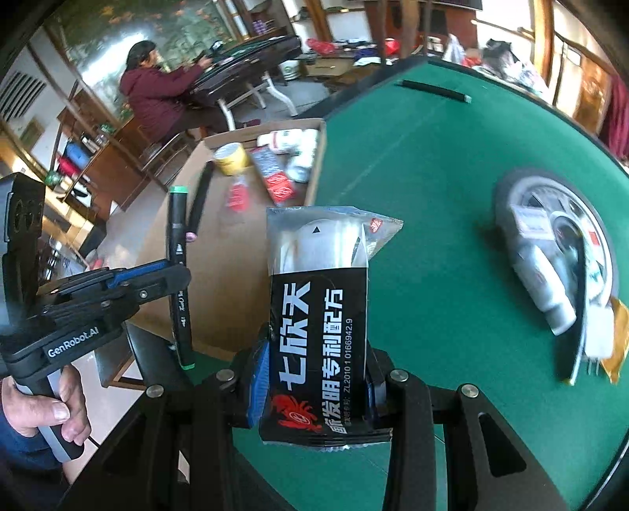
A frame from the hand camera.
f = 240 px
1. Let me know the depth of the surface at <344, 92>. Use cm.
about 39.1 cm
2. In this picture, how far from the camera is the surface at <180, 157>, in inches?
about 78.1 in
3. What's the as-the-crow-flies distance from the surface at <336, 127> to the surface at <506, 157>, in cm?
about 26.5 cm
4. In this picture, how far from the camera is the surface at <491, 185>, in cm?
about 22.0 cm
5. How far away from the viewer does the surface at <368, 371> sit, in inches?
about 3.2 in
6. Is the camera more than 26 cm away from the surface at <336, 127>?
yes
